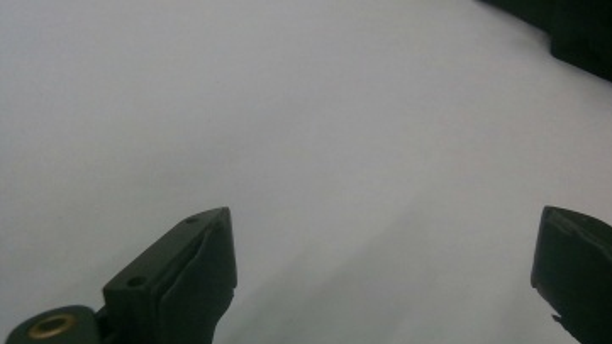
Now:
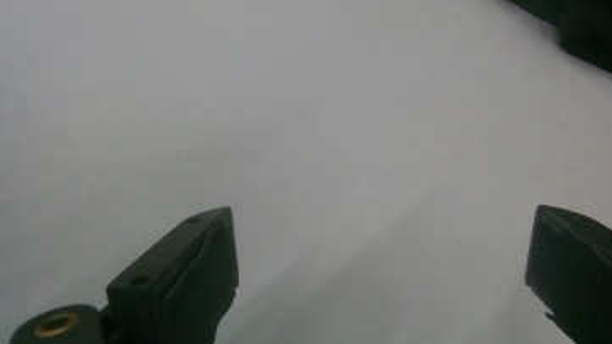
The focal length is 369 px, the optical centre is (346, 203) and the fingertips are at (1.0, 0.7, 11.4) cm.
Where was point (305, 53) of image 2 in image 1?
[295, 56]
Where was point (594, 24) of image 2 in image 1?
[585, 32]
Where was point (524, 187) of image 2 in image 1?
[522, 189]
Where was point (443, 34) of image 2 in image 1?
[435, 38]
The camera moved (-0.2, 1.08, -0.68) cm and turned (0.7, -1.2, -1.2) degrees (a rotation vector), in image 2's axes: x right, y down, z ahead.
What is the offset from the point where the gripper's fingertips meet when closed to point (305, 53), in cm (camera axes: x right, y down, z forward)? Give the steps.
In image 1: (295, 56)
Lens distortion: small
Corrected for the turn = (295, 56) rotated by (-0.7, 1.2, 1.2) degrees = (306, 61)
Shift in y = 61 - 53 = 8 px, too small to triangulate
Estimated depth ~ 20.1 cm
Right of the camera = (x - centre x) * depth / focal length = (305 - 346) * 20.1 / 369 = -2.2 cm
Down from the camera = (y - centre y) * depth / focal length = (53 - 203) * 20.1 / 369 = -8.2 cm
Offset = (right, down, depth) - fingertips = (-2.2, -8.2, 20.1) - (1.0, 0.7, 11.4) = (-3.2, -8.9, 8.7) cm
Would the fingertips close on that exact spot? no
